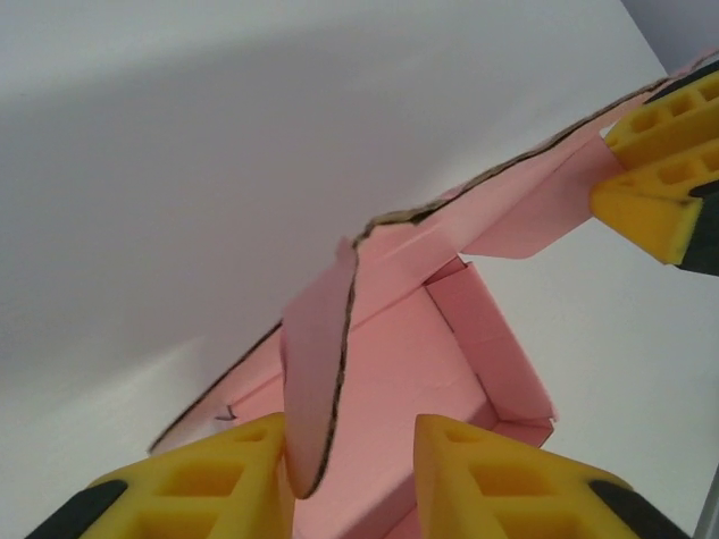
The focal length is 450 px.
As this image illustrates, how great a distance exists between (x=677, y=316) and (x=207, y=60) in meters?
0.469

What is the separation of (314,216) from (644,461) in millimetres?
320

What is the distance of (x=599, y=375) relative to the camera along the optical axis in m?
0.350

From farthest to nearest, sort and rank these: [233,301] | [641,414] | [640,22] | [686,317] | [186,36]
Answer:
[640,22]
[686,317]
[641,414]
[186,36]
[233,301]

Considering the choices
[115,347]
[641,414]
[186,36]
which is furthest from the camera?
[641,414]

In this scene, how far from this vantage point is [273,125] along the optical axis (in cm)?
27.7

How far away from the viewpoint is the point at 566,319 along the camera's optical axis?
35.3 cm

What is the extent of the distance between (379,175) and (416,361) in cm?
12.7

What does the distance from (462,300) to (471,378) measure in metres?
0.054

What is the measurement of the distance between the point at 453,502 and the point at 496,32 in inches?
18.71

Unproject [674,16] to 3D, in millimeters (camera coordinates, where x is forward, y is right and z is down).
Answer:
(553, 391, -315)

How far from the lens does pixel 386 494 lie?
0.240 m

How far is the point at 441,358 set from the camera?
0.930ft

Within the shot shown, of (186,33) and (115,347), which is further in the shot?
(186,33)

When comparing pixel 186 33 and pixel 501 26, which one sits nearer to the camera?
pixel 186 33

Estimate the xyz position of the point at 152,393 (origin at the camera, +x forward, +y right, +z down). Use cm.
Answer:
(20.1, -9.4, 5.6)

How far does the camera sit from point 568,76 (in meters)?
0.478

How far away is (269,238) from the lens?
252 mm

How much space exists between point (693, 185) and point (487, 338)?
0.476 feet

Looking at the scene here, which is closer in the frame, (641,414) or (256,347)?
(256,347)

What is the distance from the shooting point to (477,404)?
0.942 feet

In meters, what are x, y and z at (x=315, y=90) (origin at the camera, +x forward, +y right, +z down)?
(0.301, -0.030, -0.122)

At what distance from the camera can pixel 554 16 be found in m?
0.506
